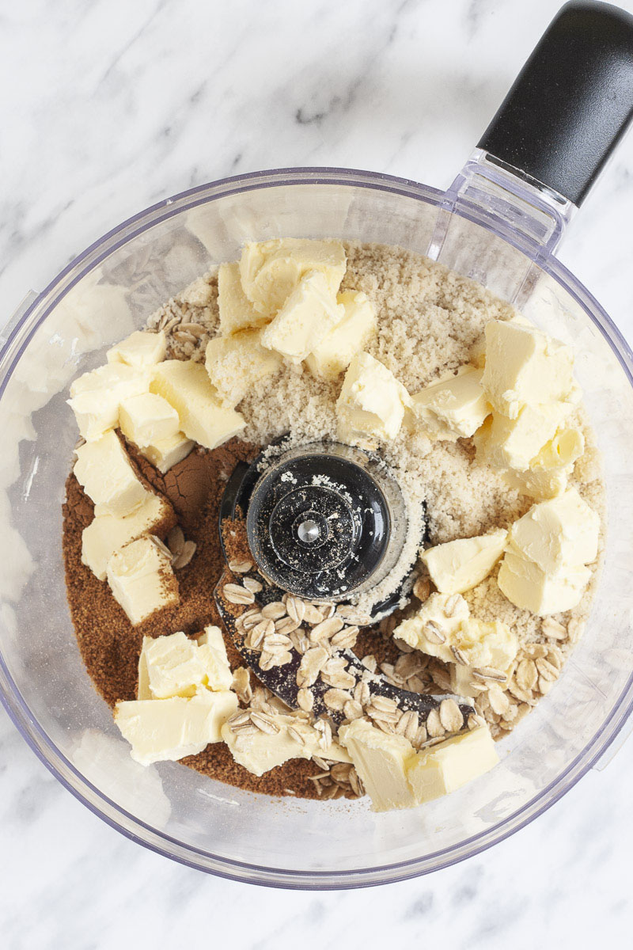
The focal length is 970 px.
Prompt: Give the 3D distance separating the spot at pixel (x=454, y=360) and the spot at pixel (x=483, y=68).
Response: 107 millimeters or so.

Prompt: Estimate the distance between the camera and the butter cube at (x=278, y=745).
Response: Estimated at 296 millimeters.

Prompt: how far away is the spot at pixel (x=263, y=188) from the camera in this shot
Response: Roughly 300 millimeters from the viewpoint.

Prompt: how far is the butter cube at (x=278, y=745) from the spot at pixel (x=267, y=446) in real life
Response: Looks like 92 millimeters.

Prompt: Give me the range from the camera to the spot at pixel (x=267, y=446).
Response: Depth: 306 millimeters.

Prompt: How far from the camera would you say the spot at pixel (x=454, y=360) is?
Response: Approximately 291 millimeters.

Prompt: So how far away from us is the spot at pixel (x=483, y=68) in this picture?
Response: I'd say 323 millimeters.

